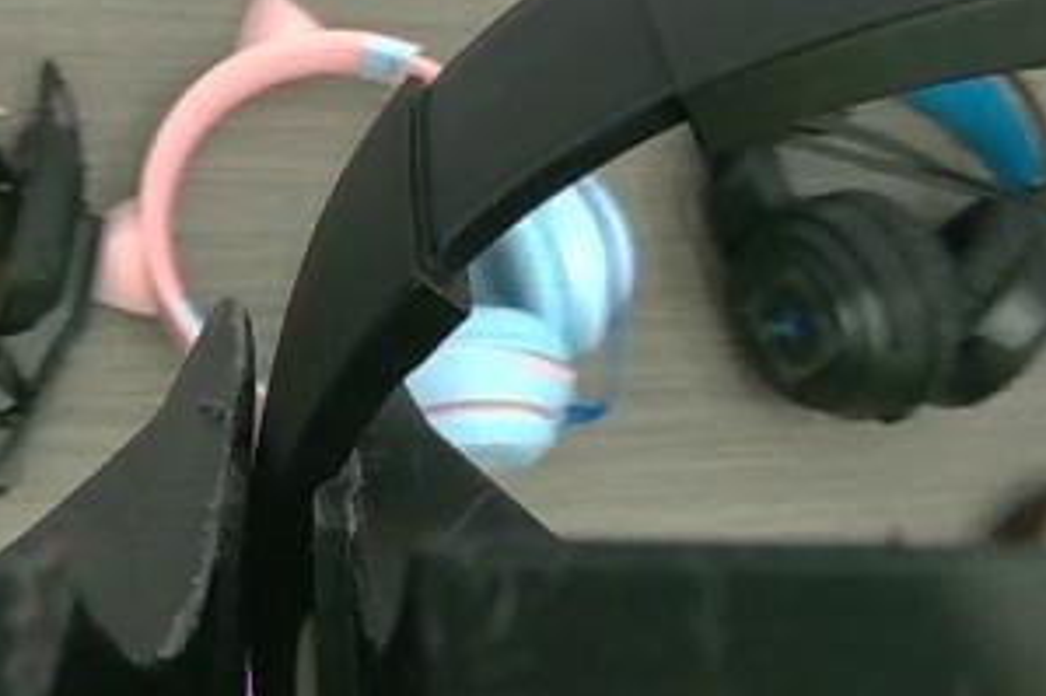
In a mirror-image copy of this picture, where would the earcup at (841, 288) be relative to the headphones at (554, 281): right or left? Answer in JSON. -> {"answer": "left"}
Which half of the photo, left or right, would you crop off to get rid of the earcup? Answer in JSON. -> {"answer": "right"}
